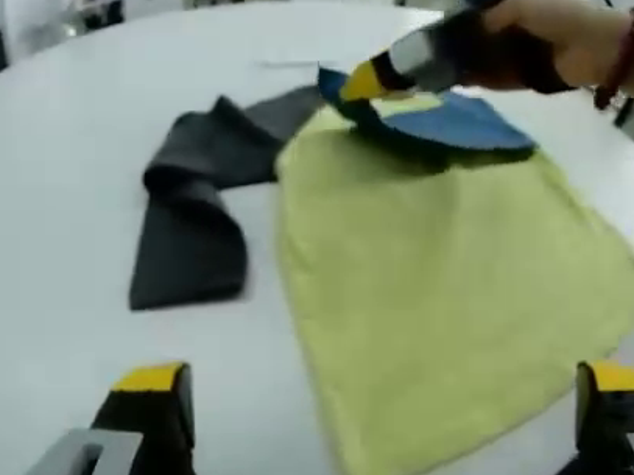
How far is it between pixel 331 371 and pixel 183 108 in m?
0.344

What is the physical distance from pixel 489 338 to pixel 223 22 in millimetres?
822

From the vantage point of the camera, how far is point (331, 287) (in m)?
0.212

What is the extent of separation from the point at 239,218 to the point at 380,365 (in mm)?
148

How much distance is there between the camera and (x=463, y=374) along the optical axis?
17.1 centimetres

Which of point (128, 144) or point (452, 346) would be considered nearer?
point (452, 346)

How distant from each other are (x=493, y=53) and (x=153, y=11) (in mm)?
2300

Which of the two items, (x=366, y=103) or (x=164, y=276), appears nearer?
(x=164, y=276)

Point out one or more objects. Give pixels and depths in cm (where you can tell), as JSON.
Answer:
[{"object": "blue panel", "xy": [460, 126], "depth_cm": 35.6}, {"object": "dark grey sleeve", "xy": [190, 228], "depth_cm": 23.6}, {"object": "white table", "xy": [11, 173]}]

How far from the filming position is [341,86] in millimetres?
271

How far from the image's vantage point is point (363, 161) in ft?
0.980

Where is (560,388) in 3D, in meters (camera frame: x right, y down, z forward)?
(0.154, 0.104, 0.158)

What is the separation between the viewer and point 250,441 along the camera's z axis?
148mm

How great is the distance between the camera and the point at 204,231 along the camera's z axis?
23.4cm

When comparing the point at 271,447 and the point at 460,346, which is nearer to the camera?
the point at 271,447

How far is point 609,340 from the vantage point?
0.577ft

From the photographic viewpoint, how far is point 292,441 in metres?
0.149

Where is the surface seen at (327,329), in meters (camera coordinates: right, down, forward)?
(0.005, 0.055, 0.193)
